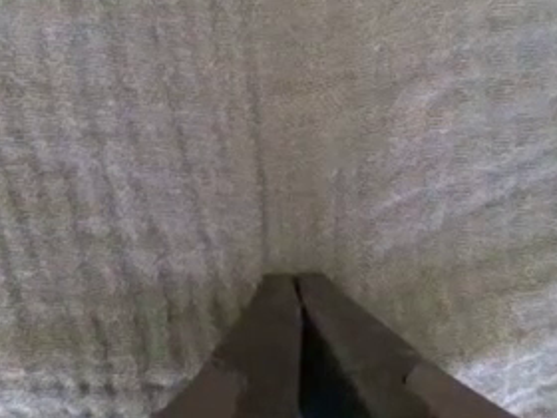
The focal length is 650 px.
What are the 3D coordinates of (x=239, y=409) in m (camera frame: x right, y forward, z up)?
(-0.004, 0.064, -0.020)

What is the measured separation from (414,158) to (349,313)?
0.098ft

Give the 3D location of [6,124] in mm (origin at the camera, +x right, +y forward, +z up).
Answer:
(-40, 93, 13)

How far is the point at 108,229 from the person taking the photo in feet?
0.330

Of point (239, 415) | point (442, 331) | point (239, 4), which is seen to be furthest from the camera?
point (442, 331)

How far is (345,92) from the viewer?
100 mm

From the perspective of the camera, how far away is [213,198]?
0.102m

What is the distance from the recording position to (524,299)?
11.6cm

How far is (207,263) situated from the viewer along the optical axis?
105mm

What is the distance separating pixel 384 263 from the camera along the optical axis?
110 millimetres

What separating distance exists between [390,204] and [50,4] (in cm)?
6.0

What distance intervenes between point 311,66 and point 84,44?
3.3cm

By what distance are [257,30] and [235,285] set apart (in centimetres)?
4.1

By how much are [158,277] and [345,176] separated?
1.35 inches

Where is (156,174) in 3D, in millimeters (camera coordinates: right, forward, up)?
(-19, 99, 5)

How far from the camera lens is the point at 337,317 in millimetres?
88

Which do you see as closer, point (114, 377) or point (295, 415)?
point (295, 415)

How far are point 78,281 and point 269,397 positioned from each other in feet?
0.159

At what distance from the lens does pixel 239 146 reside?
10.0 cm

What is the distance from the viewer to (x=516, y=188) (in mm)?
110

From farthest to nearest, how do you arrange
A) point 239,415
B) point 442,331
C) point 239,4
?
point 442,331 → point 239,4 → point 239,415

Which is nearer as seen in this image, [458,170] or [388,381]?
[388,381]

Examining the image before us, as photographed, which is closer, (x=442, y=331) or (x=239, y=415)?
(x=239, y=415)
